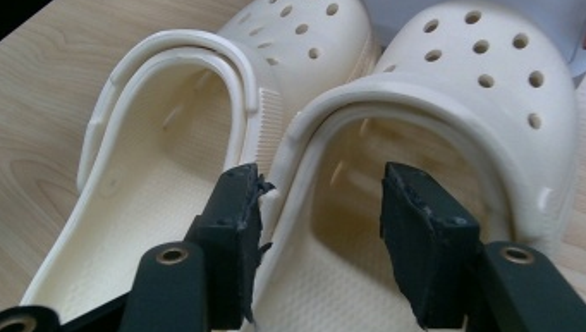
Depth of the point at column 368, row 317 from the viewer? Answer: 17.2 cm
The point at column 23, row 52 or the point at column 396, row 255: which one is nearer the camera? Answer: the point at column 396, row 255
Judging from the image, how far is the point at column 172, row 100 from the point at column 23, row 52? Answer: 28.4 cm
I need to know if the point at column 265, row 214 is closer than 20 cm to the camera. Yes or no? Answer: yes
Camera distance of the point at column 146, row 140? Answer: 19.5 cm
